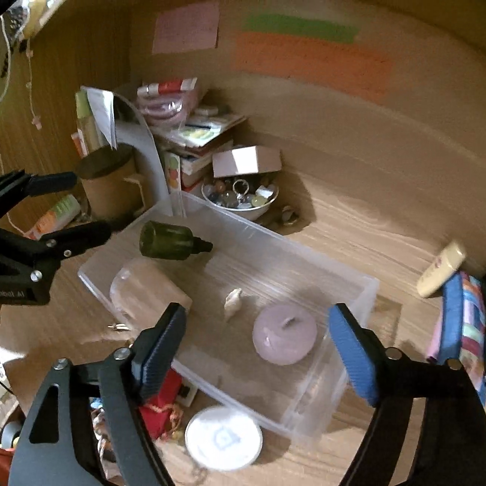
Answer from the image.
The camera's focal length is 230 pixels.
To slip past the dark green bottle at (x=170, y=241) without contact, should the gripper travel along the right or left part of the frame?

Right

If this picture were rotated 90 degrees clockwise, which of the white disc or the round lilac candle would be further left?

The white disc

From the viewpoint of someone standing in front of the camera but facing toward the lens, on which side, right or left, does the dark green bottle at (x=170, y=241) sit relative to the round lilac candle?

Right

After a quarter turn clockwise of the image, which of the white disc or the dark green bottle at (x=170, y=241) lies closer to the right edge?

The dark green bottle

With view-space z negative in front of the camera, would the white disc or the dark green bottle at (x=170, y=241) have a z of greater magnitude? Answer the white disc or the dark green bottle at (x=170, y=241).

The dark green bottle

